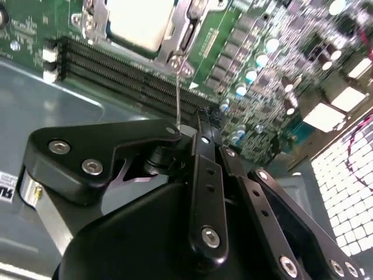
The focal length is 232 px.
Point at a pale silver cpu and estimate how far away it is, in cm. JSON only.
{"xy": [137, 24], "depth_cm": 16.4}
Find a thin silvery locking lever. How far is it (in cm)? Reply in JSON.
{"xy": [177, 94], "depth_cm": 19.9}
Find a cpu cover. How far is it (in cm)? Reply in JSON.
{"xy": [186, 32], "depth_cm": 16.5}
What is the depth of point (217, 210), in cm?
7.2
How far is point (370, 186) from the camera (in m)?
0.130
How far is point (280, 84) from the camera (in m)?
0.184
